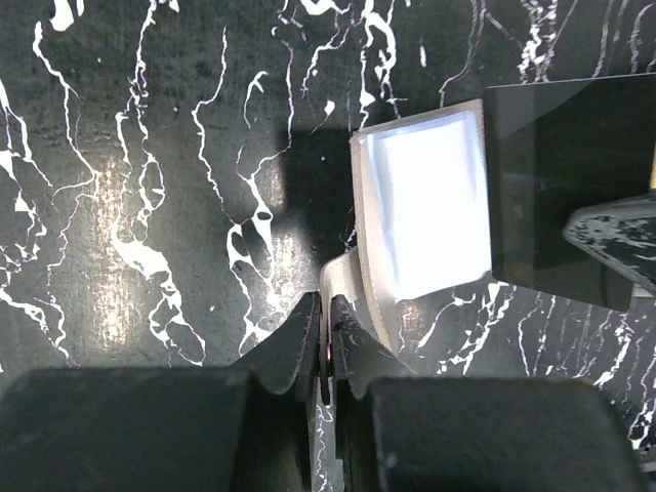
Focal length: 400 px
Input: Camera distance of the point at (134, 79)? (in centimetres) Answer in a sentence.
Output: The depth of the point at (134, 79) is 17.9 centimetres.
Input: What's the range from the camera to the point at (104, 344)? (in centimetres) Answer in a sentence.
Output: The point at (104, 344) has a depth from the camera of 20.4 centimetres.
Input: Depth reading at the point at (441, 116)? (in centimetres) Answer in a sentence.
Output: The estimated depth of the point at (441, 116) from the camera is 21.8 centimetres.
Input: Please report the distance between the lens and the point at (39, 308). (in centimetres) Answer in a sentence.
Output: The z-distance from the camera to the point at (39, 308) is 19.1 centimetres.
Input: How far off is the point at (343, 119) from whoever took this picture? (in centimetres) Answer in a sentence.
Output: Along the camera's viewing axis, the point at (343, 119) is 21.1 centimetres out.
